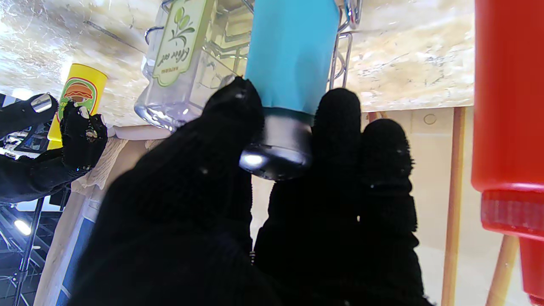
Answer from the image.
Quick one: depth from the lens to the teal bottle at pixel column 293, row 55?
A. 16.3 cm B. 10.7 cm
B
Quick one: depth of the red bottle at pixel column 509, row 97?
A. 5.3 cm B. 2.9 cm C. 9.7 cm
C
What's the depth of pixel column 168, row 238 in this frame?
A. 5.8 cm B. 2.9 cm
A
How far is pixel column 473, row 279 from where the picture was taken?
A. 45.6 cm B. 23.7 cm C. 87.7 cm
B
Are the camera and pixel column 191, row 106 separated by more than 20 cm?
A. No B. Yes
A
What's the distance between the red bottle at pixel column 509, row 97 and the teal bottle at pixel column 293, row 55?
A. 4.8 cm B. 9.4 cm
B
